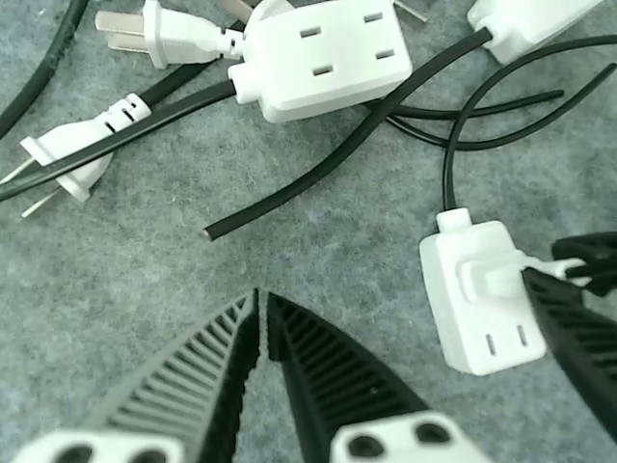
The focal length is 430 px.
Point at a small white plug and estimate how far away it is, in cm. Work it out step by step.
Position in the image: (472, 262)
Edge pixels: (453, 368), (509, 234)
Apparent span = sqrt((509 - 453)**2 + (368 - 234)**2) = 145 px
Physical span ~ 5.1 cm
Depth = focal length * physical span / apparent span = 430 * 5.1 / 145 = 15.1 cm
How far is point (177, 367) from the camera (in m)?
0.090
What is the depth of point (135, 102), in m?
0.149
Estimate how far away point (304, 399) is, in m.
0.087
